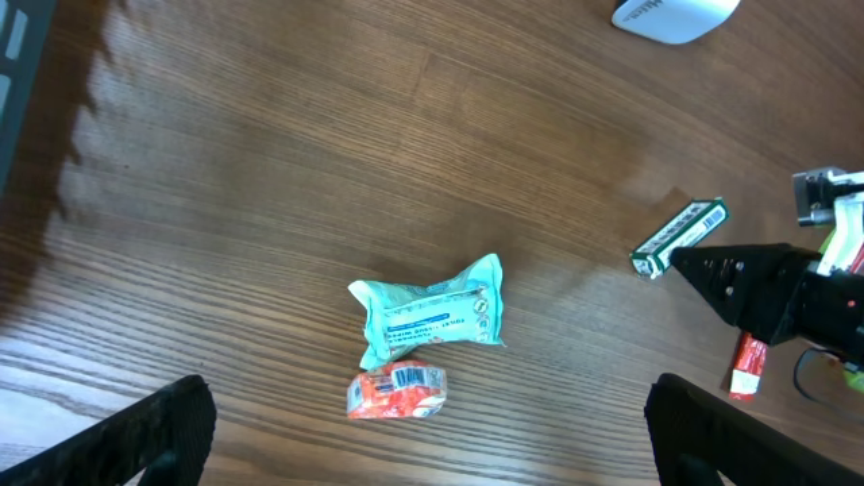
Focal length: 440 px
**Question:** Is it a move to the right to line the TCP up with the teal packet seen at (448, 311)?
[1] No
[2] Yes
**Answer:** [2]

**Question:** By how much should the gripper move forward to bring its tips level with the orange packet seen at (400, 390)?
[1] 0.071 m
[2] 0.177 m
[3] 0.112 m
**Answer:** [2]

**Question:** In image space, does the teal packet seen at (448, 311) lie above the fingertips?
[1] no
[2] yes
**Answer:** [2]

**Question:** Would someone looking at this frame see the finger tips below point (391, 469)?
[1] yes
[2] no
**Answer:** [2]

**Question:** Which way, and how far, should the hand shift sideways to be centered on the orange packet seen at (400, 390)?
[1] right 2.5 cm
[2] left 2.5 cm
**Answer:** [2]

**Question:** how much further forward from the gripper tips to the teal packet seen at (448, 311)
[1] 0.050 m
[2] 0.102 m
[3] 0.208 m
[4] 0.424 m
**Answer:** [3]

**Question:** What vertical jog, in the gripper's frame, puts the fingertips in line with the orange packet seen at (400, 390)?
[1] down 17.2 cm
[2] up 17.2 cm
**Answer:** [1]

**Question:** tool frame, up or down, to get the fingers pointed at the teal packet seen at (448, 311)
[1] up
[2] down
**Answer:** [2]

